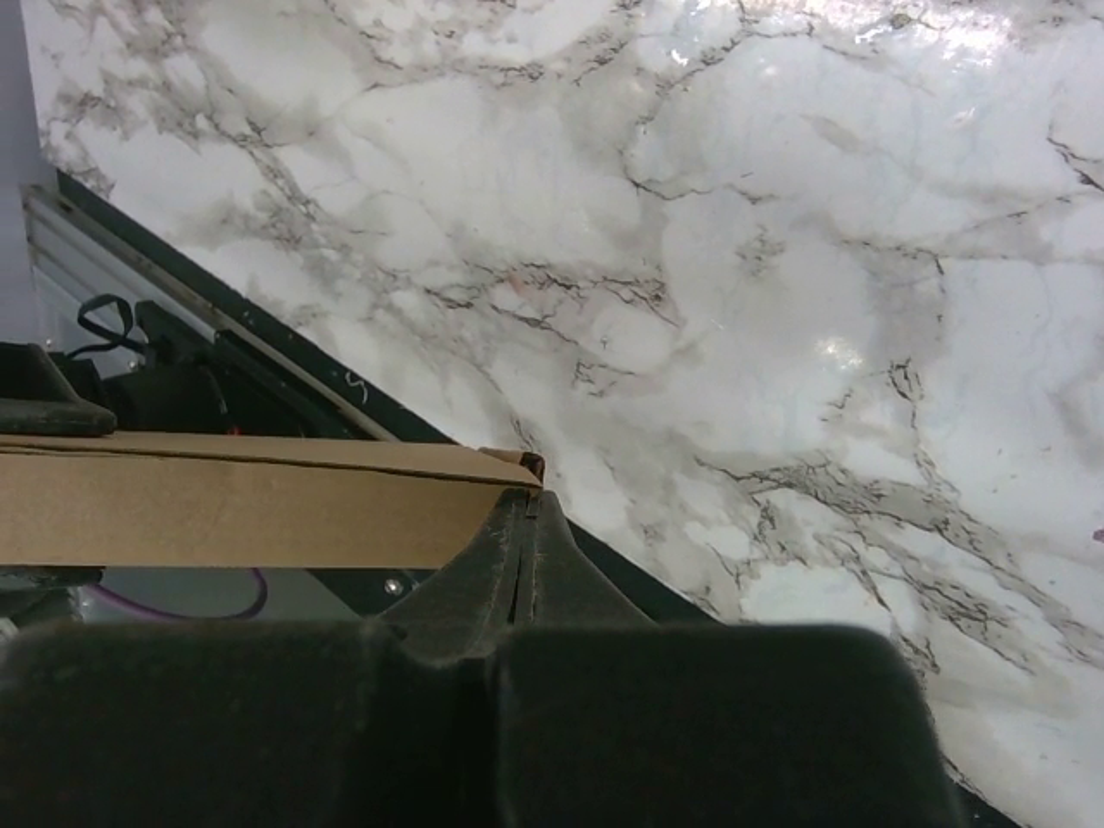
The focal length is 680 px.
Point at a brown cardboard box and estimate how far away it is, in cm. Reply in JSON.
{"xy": [125, 499], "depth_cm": 13.9}
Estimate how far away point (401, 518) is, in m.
0.149
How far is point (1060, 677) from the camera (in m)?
0.208
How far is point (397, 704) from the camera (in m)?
0.041
